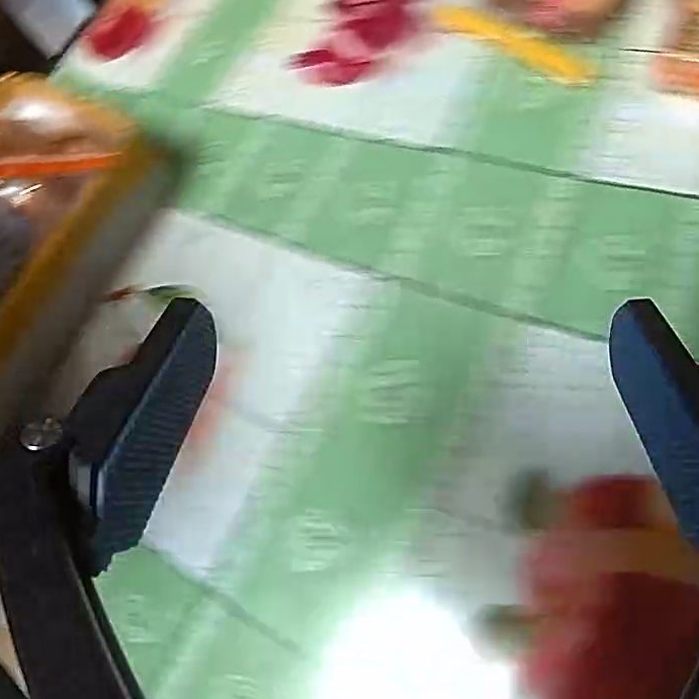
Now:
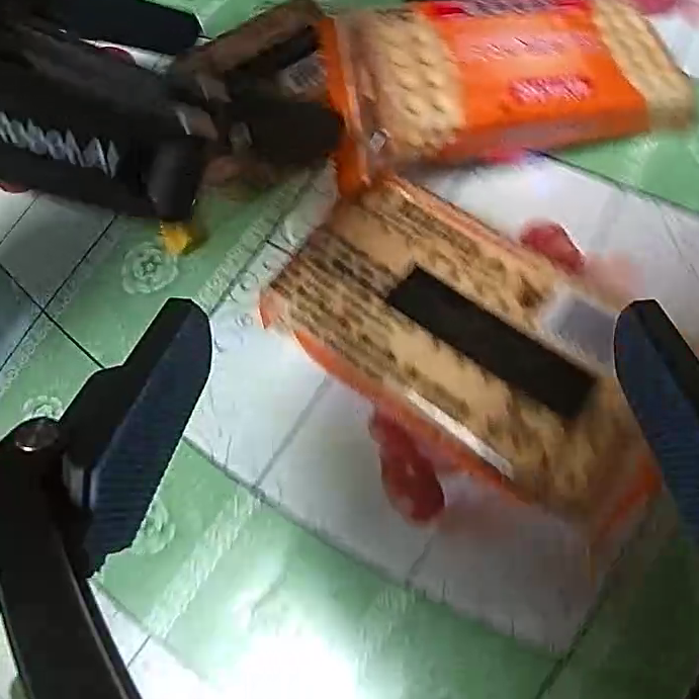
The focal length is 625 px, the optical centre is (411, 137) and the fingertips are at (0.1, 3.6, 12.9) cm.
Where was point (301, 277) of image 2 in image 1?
[695, 39]
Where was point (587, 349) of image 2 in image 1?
out of view
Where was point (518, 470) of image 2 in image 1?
out of view
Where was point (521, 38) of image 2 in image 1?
out of view
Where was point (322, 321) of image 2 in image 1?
out of view
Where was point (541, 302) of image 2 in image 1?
out of view
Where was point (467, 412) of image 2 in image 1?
out of view
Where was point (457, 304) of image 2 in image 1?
out of view
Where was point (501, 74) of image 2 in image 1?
out of view
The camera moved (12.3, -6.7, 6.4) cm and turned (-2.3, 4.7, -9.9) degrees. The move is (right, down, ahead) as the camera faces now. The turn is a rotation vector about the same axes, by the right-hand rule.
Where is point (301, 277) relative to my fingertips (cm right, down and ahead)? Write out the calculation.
Same point in image 1: (695, 39)
Lens distortion: too large to triangulate
Depth by eye ~ 16.2 cm
Right of the camera = (x - centre x) * depth / focal length = (301 - 411) * 16.2 / 625 = -2.9 cm
Down from the camera = (y - centre y) * depth / focal length = (277 - 137) * 16.2 / 625 = 3.6 cm
Offset = (right, down, depth) - fingertips = (-2.9, 3.6, 16.2) - (0.1, 3.6, 12.9) = (-3.0, 0.0, 3.3) cm
If I closed now, would that point be between the fingertips? no
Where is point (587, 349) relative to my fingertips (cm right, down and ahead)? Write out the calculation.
Same point in image 1: out of view, so can't triangulate
Depth by eye ~ 14.1 cm
Right of the camera ~ 4.3 cm
Down from the camera ~ 5.1 cm
Offset = (right, down, depth) - fingertips = (4.3, 5.1, 14.1) - (0.1, 3.6, 12.9) = (4.2, 1.5, 1.2) cm
If I closed now, would that point be between the fingertips? maybe
